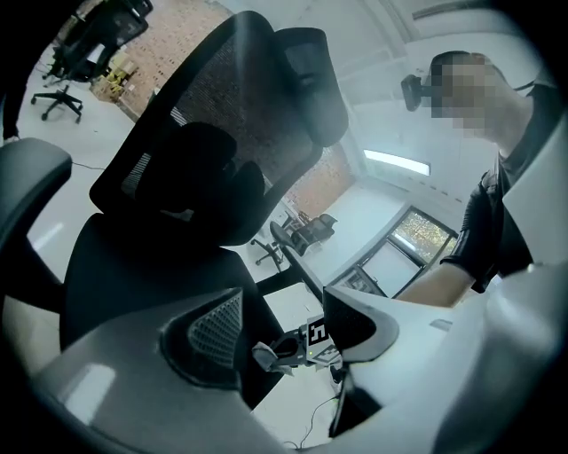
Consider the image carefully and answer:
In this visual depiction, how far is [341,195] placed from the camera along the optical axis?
3212mm

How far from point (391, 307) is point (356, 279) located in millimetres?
2817

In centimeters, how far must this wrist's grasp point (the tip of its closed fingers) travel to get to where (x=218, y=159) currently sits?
30.6

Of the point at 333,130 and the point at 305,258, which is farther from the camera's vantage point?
the point at 305,258

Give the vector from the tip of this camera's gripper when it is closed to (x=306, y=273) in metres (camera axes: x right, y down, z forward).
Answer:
(0.060, 0.093, 0.281)

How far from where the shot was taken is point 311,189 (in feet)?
9.43

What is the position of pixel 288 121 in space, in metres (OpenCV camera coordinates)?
(0.013, -0.298, 0.328)

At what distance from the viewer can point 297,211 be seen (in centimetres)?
300.5

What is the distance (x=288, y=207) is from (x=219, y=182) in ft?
6.78

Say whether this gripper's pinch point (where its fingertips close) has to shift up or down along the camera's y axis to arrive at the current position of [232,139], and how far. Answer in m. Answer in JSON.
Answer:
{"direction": "up", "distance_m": 0.250}

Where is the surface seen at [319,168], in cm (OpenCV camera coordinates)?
(73.6, -122.5, 266.8)

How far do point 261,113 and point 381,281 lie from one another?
280.1 cm

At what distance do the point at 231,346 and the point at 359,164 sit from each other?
3.65m

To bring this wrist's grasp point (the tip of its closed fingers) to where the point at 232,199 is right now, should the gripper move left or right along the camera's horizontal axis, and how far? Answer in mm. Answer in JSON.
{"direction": "left", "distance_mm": 155}

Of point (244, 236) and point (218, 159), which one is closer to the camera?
point (218, 159)

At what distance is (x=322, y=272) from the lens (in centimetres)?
245.7

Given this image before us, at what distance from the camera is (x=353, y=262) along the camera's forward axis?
2337 mm

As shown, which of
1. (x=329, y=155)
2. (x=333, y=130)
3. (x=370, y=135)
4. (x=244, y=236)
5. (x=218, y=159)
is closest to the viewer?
(x=218, y=159)

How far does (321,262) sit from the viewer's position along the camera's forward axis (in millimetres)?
2586

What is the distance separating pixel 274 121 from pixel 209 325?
1.366 ft

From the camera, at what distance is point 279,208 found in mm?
2301

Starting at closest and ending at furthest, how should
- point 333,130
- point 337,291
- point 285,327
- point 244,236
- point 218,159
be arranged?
point 337,291
point 218,159
point 333,130
point 244,236
point 285,327

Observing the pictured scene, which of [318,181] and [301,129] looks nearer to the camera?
[301,129]

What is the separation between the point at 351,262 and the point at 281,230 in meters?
1.46

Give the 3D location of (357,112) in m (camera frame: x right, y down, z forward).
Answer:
(1.268, -1.980, 1.746)

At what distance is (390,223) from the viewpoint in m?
2.14

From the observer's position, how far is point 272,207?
476mm
